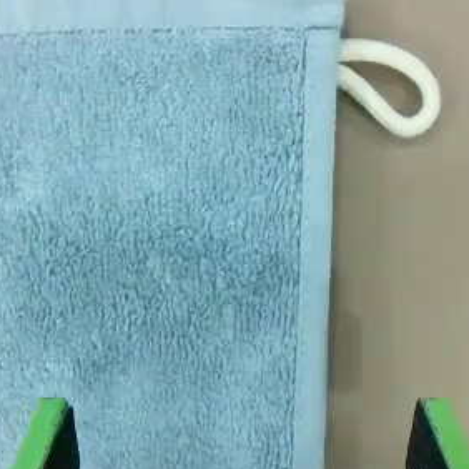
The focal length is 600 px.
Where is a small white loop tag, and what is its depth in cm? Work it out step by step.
Pixel: (356, 50)
Edges: (343, 40), (433, 122)
Size in the image = sqrt((433 - 343)^2 + (122 - 40)^2) = 122 px
True size ≈ 3.1 cm
Depth = focal length * true size / size in the image = 600 * 3.1 / 122 = 15.2 cm
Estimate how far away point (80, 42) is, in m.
0.15
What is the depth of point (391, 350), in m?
0.16
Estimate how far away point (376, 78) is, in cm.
14.8
